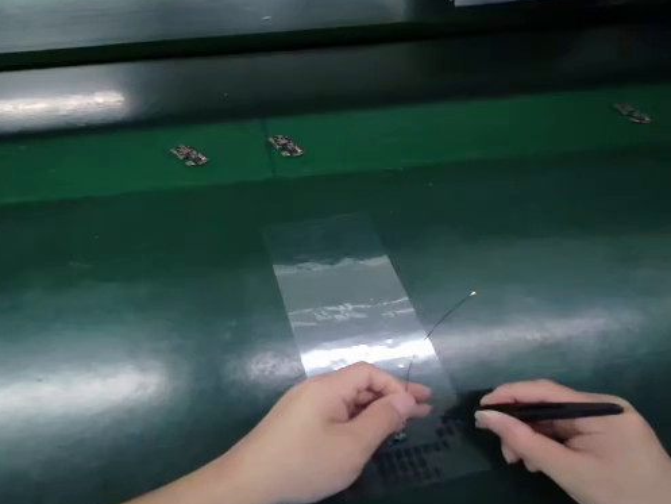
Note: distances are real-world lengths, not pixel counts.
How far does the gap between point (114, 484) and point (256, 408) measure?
0.114 metres

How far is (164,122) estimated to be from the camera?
1.576 feet

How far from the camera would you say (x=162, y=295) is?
37.9cm

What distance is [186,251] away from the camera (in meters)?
0.397

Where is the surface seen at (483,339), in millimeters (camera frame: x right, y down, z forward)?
(118, 92, 388)

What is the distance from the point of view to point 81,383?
0.338m

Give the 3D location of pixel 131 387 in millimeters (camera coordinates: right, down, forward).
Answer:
(-160, 138, 340)

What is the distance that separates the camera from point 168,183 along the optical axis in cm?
42.8

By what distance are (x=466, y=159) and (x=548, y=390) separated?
0.299 meters

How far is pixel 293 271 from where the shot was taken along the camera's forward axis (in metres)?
0.398

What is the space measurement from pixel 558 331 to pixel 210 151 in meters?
0.406

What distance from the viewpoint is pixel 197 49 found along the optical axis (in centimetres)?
57.0

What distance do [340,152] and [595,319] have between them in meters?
0.310

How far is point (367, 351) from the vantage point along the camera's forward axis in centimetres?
37.1

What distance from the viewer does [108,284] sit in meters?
0.377

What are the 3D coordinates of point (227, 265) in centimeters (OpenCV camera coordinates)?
(-10.1, 1.6, 39.7)

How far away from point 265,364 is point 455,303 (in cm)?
17.4
